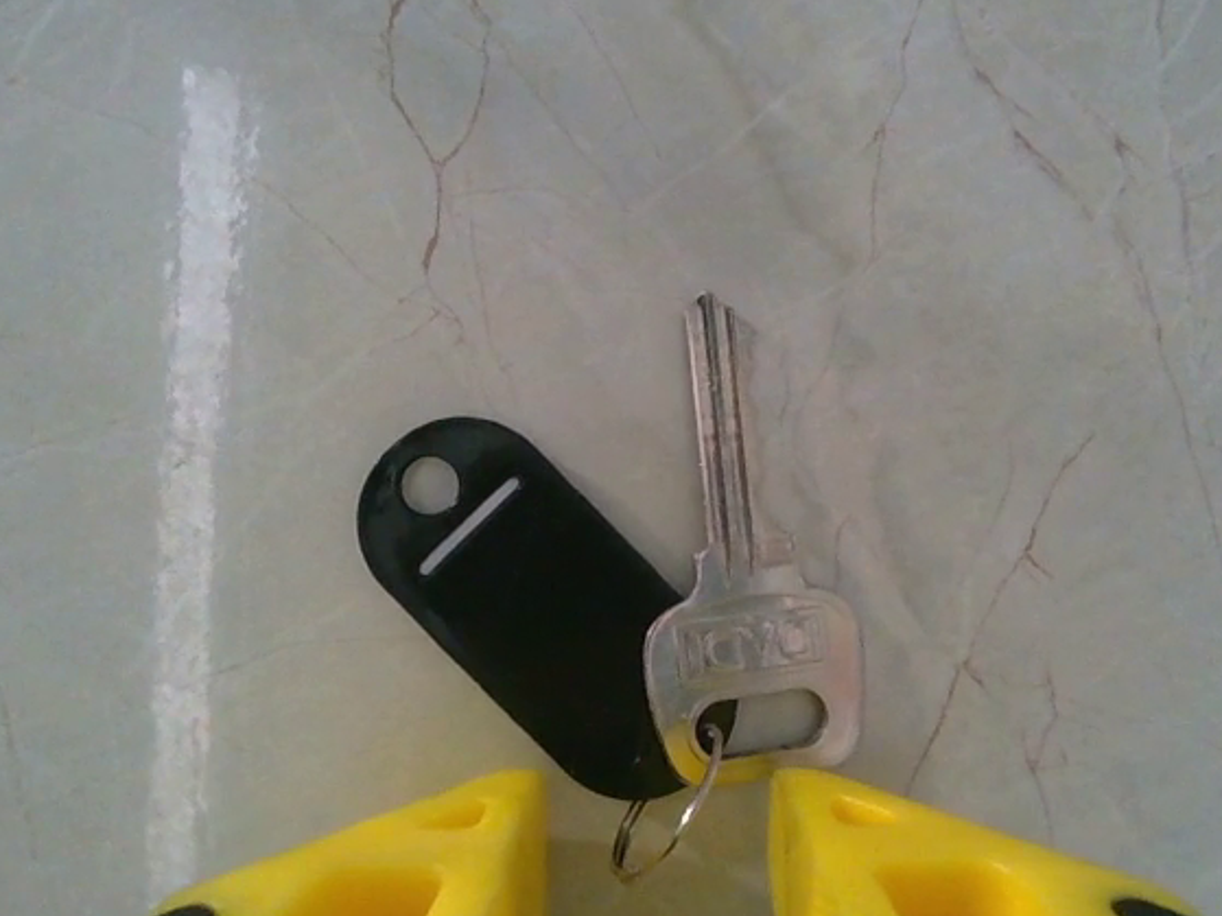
Would 'it's to the right of the black tag at pixel (x=521, y=582)' be a correct hint for locating the silver key at pixel (x=755, y=637) in this photo?
(1) no (2) yes
=> 2
Panning a tight window horizontally from the black tag at pixel (x=521, y=582) toward the silver key at pixel (x=755, y=637): is that a pan to the left or right?
(1) left (2) right
=> 2
